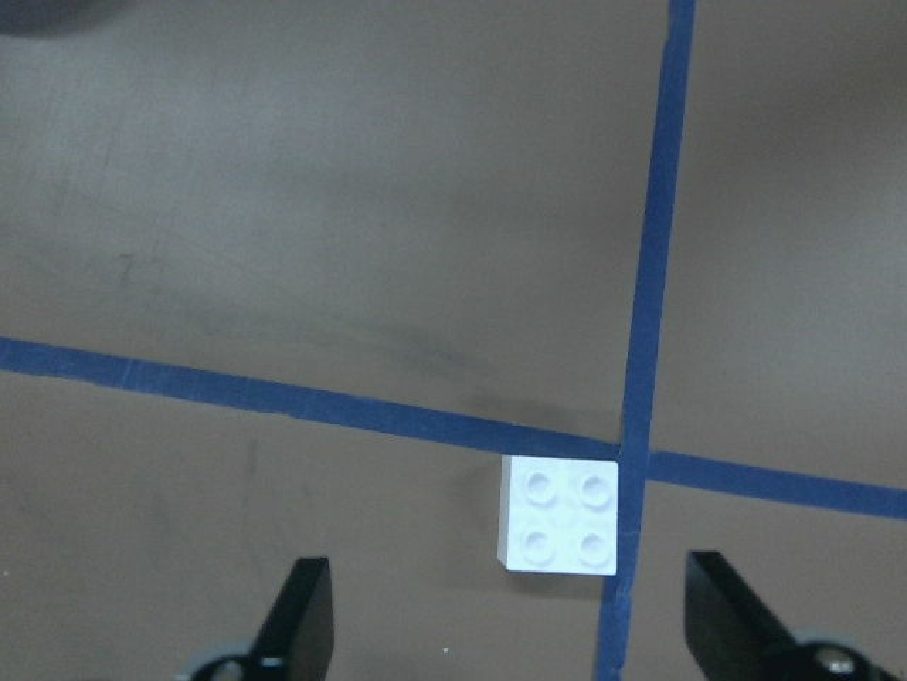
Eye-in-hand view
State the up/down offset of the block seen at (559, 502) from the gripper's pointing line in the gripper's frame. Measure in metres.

0.008 up

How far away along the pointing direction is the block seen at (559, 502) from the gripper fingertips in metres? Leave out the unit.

0.031

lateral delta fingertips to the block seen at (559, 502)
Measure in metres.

0.018 right

